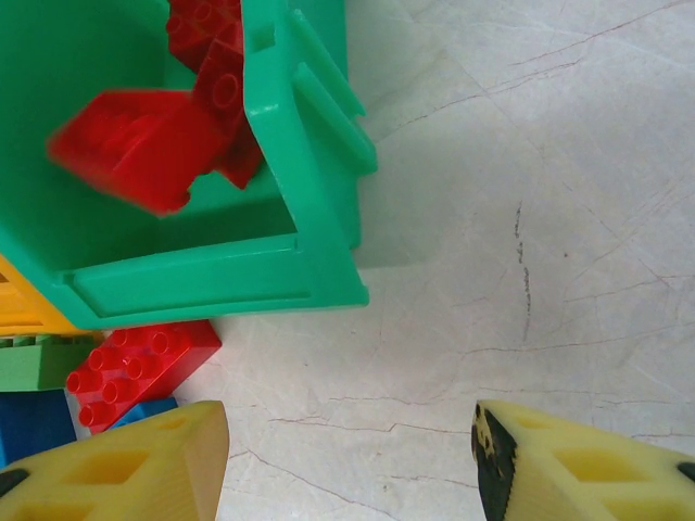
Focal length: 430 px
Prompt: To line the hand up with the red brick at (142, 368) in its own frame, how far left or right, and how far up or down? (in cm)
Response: 8 centimeters left, 4 centimeters down

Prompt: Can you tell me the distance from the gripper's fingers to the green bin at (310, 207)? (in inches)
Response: 2 inches

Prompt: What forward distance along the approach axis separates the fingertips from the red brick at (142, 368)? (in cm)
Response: 6 centimeters

